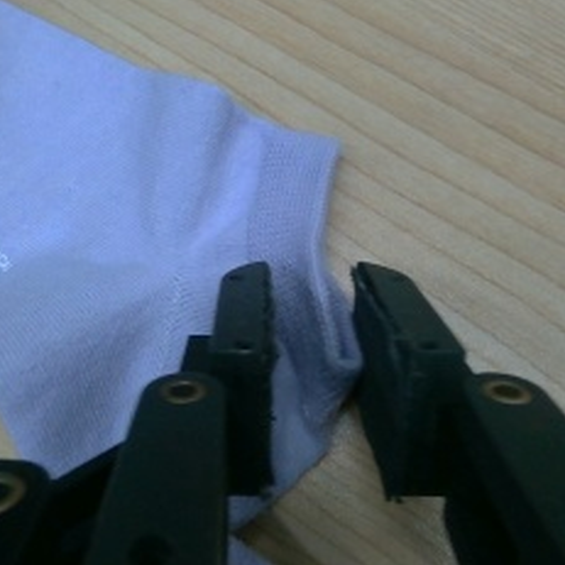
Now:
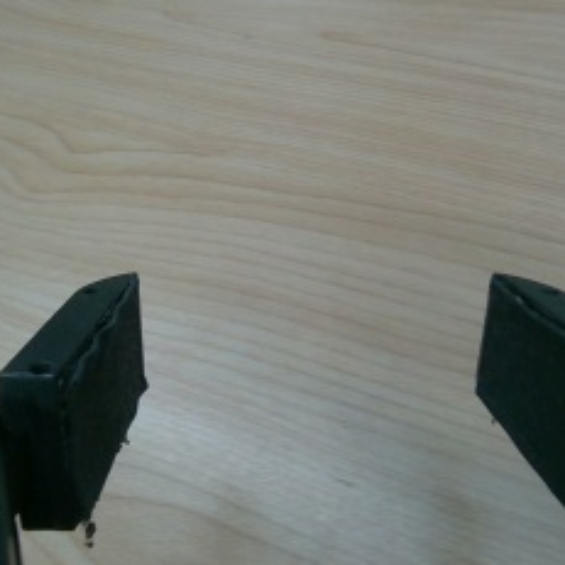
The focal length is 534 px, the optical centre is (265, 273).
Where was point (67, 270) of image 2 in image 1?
out of view
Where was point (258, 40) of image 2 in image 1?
out of view
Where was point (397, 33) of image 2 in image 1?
out of view
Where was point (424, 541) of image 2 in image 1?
out of view
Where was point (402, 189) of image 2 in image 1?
out of view
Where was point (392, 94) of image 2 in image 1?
out of view
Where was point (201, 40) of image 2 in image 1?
out of view
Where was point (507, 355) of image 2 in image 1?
on the gripper
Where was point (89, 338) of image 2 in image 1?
on the gripper
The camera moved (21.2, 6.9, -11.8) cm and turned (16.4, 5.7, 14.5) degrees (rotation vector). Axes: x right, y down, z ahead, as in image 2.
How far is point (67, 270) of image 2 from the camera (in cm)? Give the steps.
Match in image 1: out of view, so can't triangulate
Estimated depth ≈ 18.2 cm
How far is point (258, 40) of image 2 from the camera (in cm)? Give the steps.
Match in image 1: out of view, so can't triangulate
Estimated depth ≈ 25.5 cm
